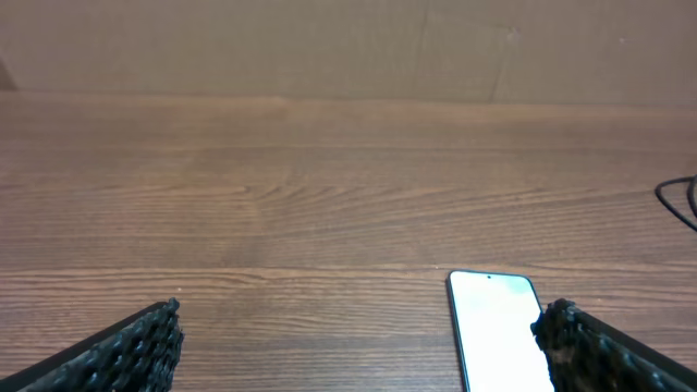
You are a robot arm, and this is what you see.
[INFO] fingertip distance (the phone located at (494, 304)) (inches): 10
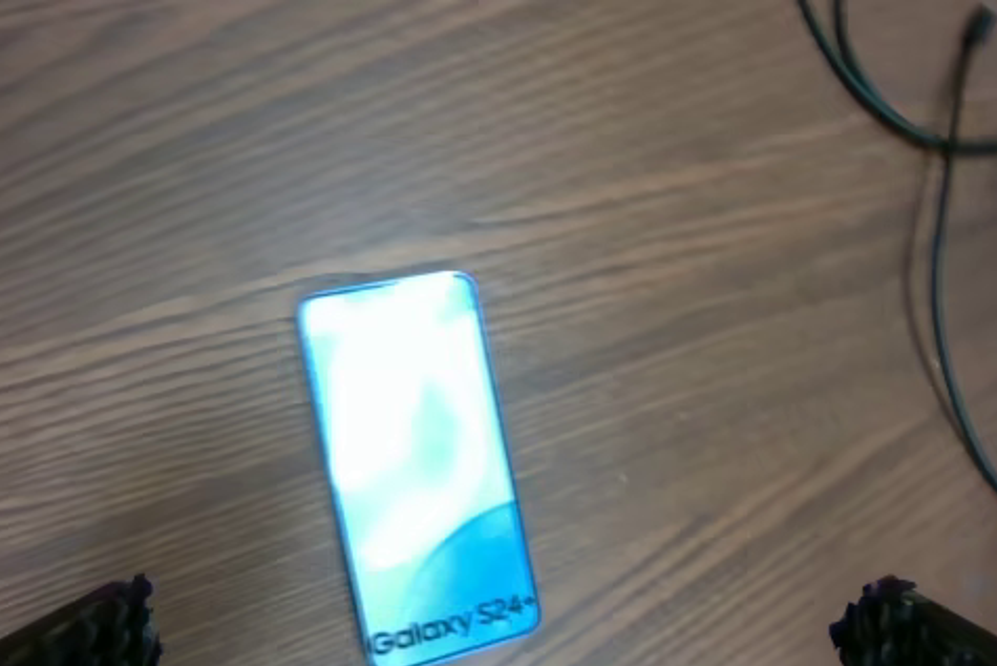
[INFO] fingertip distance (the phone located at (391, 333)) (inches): 8
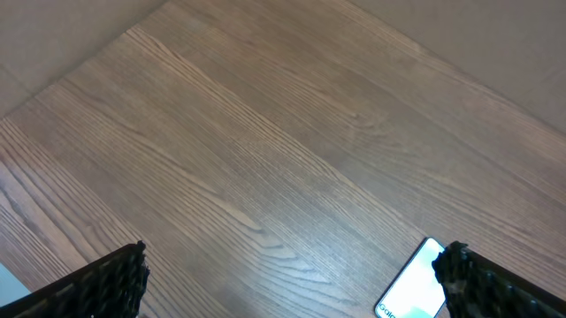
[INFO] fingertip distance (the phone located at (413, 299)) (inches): 17
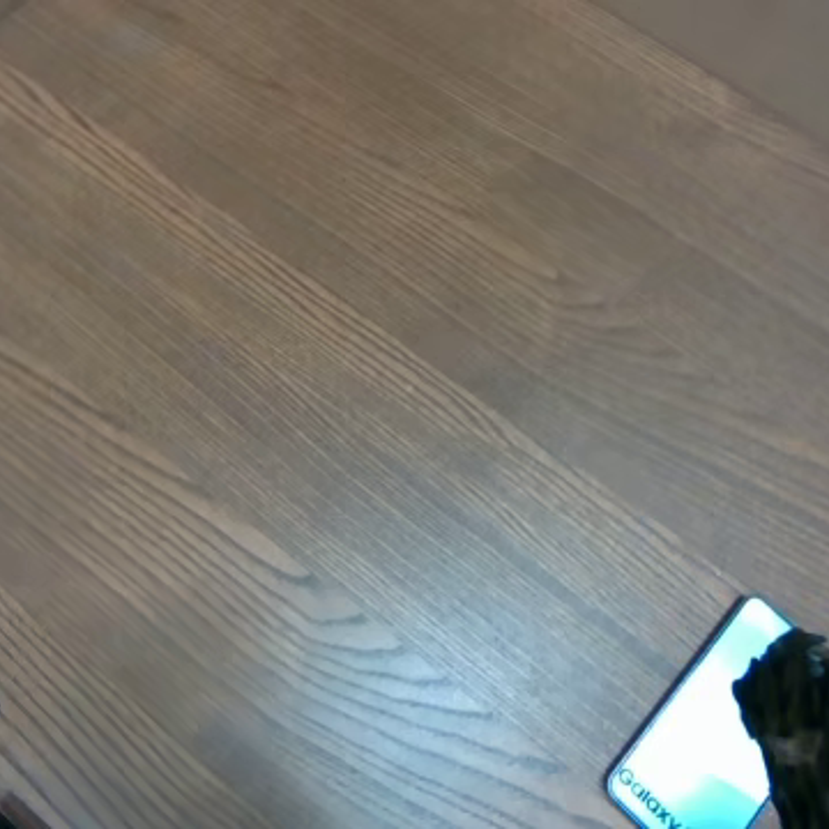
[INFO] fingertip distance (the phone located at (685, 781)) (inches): 17
